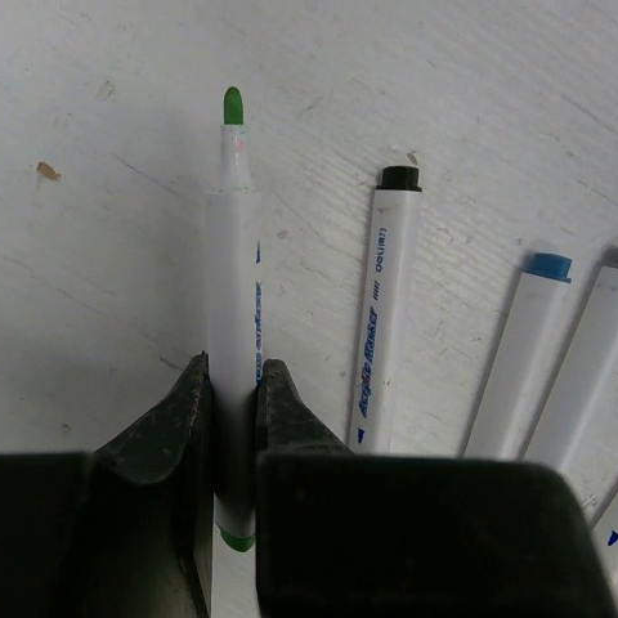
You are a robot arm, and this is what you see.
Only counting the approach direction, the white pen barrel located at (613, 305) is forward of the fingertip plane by 0.012 metres.
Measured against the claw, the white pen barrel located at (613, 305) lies right.
